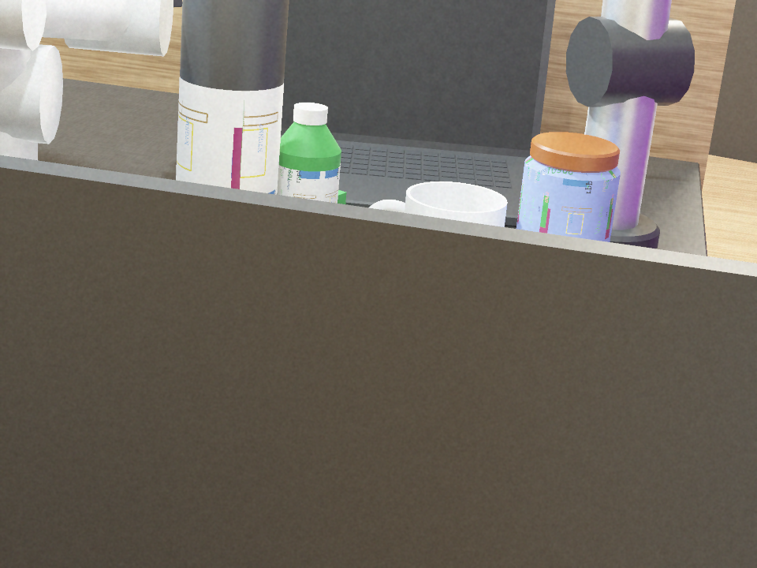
Operator: What's the depth of the laptop at pixel <423, 89> in this frame? [metres] A rough figure will do. Just the number.
Robot: 1.5
Operator: How far is the spot at <46, 41> away from the laptop at pixel <423, 89>? [metres] A rough figure will do. Just the number.
Robot: 0.5
Operator: Tell me how far into the scene the spot at <527, 22> sits, measured from the camera. [metres] A rough figure will do. Just the number.
Robot: 1.5
Operator: The spot at <652, 154> is how far from the camera? [metres] A rough figure will do. Just the number.
Robot: 1.7
Operator: Which of the spot at <139, 35> and the spot at <46, 41> is at the front, depth-wise?
Robot: spot at <139, 35>
Operator: What's the range from the camera to the spot at <642, 439>? [metres] A rough figure will do. Just the number.
Robot: 0.7
Operator: Which has more distance from the camera: the spot at <509, 225> or the spot at <748, 106>?
Robot: spot at <748, 106>
